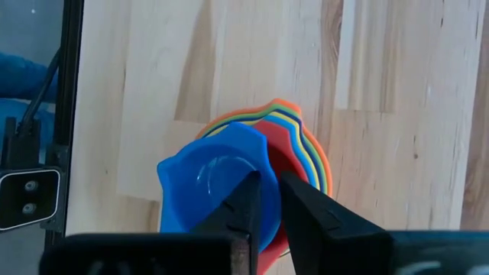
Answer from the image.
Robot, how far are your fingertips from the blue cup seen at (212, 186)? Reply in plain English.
The distance separating the blue cup seen at (212, 186) from the fingertips is 2.9 centimetres.

